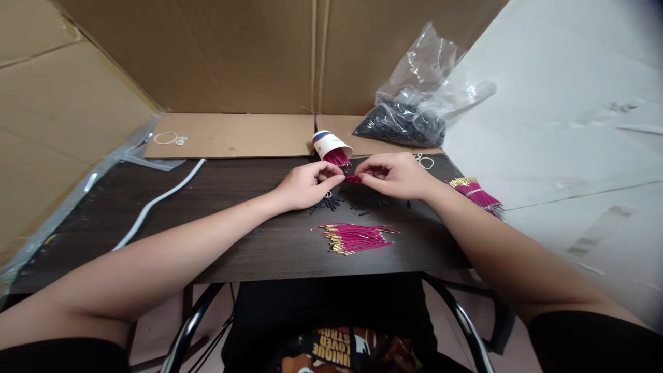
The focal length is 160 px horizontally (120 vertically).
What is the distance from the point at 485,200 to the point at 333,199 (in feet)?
0.980

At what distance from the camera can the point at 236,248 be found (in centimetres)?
26.6

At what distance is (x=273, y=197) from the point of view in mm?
257

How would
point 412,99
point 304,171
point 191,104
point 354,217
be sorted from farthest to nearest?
point 191,104
point 412,99
point 354,217
point 304,171

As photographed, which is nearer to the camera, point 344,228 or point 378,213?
point 344,228

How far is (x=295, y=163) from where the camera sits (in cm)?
37.9

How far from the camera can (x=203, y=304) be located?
1.039 ft

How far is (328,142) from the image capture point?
0.336 metres

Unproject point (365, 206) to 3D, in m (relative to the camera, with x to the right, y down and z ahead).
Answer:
(0.080, 0.050, 0.326)

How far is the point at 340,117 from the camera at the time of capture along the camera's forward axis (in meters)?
0.488

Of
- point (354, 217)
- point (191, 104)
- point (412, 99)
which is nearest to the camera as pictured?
point (354, 217)

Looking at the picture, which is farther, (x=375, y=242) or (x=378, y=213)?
(x=378, y=213)

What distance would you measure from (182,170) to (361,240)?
0.399 metres

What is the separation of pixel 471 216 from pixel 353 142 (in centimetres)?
30.8

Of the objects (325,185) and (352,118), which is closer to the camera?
(325,185)

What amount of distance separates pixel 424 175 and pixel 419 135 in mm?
191

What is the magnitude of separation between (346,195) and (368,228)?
93 millimetres

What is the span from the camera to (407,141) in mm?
398

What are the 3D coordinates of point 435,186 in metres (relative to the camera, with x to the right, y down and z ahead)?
(0.164, -0.002, 0.245)

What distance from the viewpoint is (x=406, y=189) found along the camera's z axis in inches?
9.87

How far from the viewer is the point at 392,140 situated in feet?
1.345

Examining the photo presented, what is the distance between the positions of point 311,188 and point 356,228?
0.122m

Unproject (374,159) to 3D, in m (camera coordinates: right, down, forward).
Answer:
(0.083, -0.063, 0.276)
